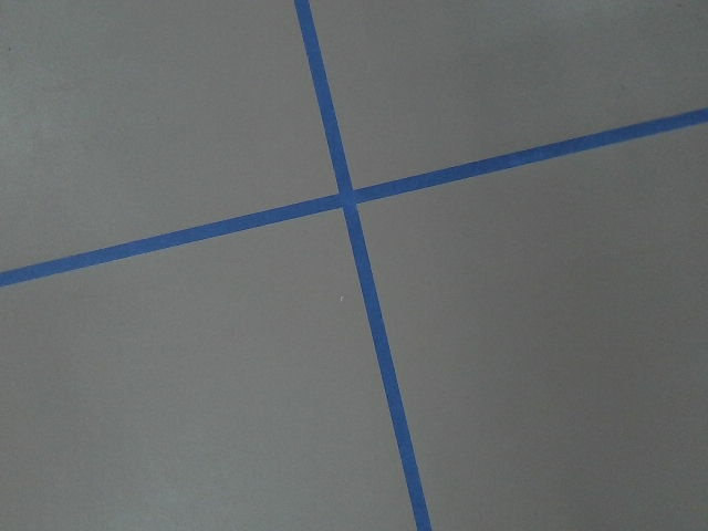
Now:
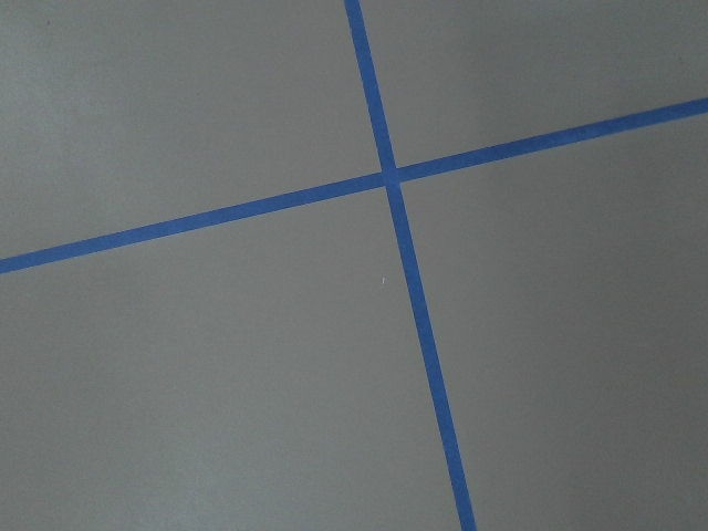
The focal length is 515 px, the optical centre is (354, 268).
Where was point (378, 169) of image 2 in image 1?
[336, 191]
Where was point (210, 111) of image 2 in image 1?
[170, 135]
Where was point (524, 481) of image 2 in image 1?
[480, 491]
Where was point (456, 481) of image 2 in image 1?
[414, 492]
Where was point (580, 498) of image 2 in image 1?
[532, 506]
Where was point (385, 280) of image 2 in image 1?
[343, 298]
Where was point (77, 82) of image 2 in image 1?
[38, 106]
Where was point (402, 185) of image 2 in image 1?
[358, 206]
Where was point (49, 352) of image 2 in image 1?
[11, 373]
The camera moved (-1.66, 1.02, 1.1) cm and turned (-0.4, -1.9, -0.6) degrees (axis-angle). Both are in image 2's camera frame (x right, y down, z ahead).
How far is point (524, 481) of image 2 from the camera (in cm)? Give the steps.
In image 1: (480, 491)
Lens distortion: small
Corrected for the turn = (480, 491) rotated by (0.4, 1.9, 0.6) degrees = (495, 490)
Parallax in x = 495 - 524 = -29 px
Pixels from centre = 495 - 354 = 141 px
Depth = (focal length × move right - pixels from centre × move ahead) / parallax = (515 × (-1.66) - 141 × 1.1) / (-29) = (-854.9 - 155.1) / (-29) = -1010 / (-29) = 34.8 cm
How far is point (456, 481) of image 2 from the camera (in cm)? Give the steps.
In image 1: (414, 492)
Lens distortion: small
Corrected for the turn = (414, 492) rotated by (0.4, 1.9, 0.6) degrees = (429, 489)
Parallax in x = 429 - 456 = -27 px
Pixels from centre = 429 - 354 = 75 px
Depth = (focal length × move right - pixels from centre × move ahead) / parallax = (515 × (-1.66) - 75 × 1.1) / (-27) = (-854.9 - 82.5) / (-27) = -937.4 / (-27) = 34.7 cm
